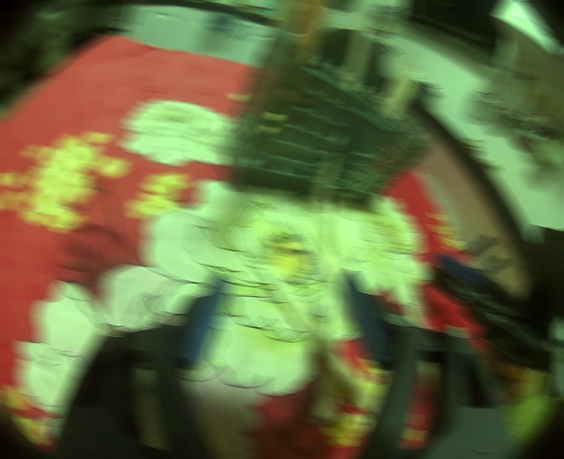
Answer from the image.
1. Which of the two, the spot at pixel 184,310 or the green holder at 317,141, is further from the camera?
the green holder at 317,141
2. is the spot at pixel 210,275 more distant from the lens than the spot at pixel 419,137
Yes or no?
no
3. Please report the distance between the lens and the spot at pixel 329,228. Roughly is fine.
0.19 m
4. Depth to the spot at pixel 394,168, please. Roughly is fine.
0.21 m
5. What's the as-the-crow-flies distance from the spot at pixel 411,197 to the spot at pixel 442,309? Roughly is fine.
0.21 m
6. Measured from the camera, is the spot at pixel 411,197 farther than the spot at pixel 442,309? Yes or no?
yes
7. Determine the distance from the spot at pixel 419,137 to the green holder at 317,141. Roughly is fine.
0.13 m
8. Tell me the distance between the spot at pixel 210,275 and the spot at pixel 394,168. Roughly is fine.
0.20 m
